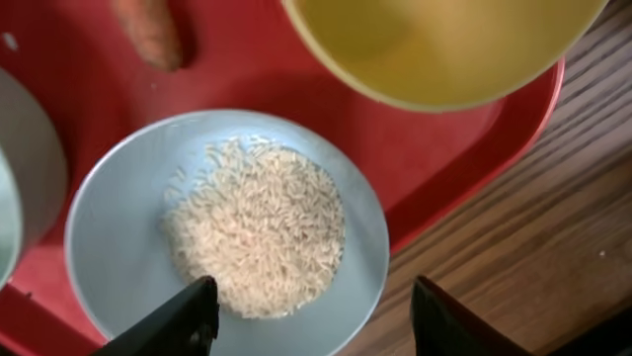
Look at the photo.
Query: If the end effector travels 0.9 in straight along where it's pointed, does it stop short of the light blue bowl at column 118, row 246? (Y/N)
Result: Y
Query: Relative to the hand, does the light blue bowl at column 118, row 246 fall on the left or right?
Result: left
